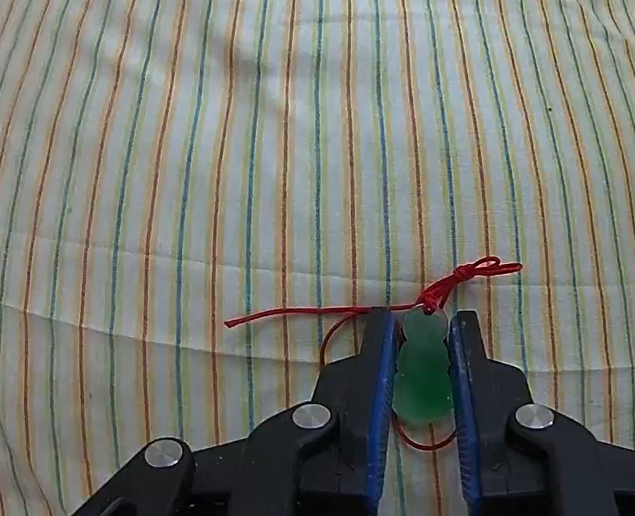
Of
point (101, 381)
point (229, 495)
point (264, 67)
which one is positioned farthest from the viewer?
point (264, 67)

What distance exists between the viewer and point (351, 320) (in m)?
0.12

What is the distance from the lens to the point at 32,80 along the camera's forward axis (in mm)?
130

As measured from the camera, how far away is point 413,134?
133 mm

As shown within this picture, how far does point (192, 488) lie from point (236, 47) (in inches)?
4.71

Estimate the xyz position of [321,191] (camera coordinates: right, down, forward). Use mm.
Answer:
(1, -18, 128)

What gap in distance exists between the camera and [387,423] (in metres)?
0.09

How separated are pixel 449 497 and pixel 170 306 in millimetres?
87

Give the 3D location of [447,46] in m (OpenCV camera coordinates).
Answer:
(0.040, -0.068, 0.140)

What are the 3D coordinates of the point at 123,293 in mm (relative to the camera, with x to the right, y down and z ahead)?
(-52, 10, 120)

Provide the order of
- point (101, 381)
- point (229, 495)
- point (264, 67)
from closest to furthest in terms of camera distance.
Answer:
point (229, 495)
point (101, 381)
point (264, 67)

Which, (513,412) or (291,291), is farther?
(291,291)

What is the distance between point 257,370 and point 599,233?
10.8 centimetres

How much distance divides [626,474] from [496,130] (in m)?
0.10

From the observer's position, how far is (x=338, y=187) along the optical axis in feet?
0.42

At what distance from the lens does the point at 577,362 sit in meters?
0.12

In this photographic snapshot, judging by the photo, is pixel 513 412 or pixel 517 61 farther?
pixel 517 61

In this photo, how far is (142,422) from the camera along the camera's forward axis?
11.3cm

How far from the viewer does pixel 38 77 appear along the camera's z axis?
0.427 feet

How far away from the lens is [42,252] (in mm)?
120
